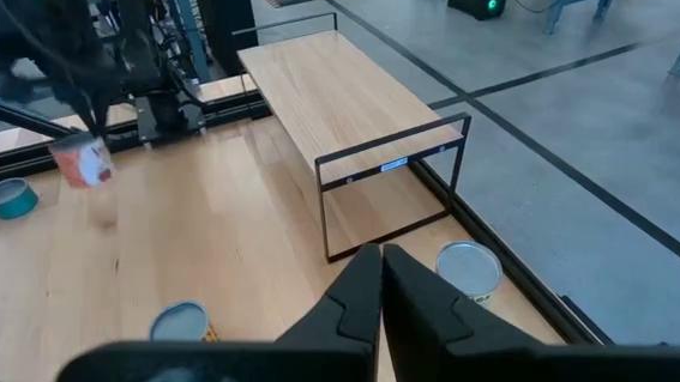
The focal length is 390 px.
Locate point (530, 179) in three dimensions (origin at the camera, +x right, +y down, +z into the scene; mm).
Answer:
(937, -60, 1883)

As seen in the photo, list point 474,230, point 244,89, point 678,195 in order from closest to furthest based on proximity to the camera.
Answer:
1. point 474,230
2. point 244,89
3. point 678,195

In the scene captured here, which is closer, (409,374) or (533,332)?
(409,374)

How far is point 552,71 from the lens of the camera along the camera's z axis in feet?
8.793

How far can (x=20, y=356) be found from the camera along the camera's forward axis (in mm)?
457

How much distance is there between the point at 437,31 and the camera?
127.68 inches

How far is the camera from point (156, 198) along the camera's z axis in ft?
2.116

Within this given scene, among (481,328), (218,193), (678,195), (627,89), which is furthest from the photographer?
(627,89)

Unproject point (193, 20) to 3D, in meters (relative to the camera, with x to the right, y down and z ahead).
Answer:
(-0.863, -1.004, 2.264)

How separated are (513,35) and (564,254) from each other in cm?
225.9

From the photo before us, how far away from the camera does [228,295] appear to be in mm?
506

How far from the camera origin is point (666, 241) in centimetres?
158.1

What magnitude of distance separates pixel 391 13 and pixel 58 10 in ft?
11.783

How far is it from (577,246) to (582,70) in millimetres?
1697

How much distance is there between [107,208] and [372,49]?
2759 mm

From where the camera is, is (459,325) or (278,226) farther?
(278,226)

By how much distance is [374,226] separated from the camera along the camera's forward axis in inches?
22.77

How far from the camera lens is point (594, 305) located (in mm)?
1386

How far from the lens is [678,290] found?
142.0cm

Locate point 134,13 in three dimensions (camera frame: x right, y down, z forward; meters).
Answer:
(-0.327, -0.283, 0.610)

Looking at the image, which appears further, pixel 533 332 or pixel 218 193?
pixel 218 193

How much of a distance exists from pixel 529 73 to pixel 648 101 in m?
0.717

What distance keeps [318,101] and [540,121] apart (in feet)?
6.842
